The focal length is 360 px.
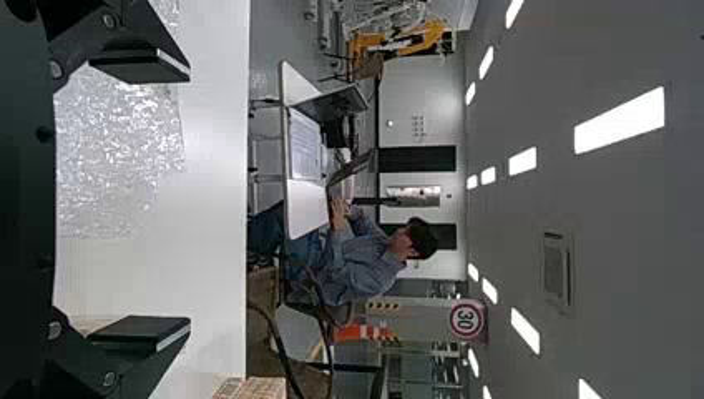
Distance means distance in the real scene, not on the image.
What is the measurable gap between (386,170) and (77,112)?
7.590m

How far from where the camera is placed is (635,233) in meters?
2.483

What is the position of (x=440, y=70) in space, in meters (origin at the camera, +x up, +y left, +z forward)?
(2.649, -1.744, 7.483)

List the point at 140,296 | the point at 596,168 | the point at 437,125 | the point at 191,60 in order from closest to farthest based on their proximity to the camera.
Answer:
the point at 140,296
the point at 191,60
the point at 596,168
the point at 437,125

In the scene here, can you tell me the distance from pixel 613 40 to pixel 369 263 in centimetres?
266.3

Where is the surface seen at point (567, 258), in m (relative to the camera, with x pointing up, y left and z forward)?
(-0.594, -2.061, 3.515)

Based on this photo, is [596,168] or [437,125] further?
[437,125]

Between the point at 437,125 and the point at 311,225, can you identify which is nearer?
the point at 311,225

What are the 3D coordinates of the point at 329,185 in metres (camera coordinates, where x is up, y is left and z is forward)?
(0.060, 0.130, 1.718)

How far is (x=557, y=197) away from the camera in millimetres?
3766

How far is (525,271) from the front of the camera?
471.0 cm

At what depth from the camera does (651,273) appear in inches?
90.94

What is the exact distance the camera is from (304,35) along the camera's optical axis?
3643 mm

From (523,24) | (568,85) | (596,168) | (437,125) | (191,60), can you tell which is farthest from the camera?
(437,125)

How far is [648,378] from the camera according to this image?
7.675 feet

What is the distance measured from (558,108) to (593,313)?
6.741ft

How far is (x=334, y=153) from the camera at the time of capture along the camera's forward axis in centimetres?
183.4

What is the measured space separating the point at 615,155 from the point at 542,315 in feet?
7.292

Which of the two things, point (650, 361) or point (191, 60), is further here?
point (650, 361)

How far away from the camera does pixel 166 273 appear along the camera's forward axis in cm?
43.9

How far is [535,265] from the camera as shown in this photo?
4364mm

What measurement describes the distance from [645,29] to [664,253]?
152.0cm

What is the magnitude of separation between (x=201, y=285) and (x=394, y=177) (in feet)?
24.233
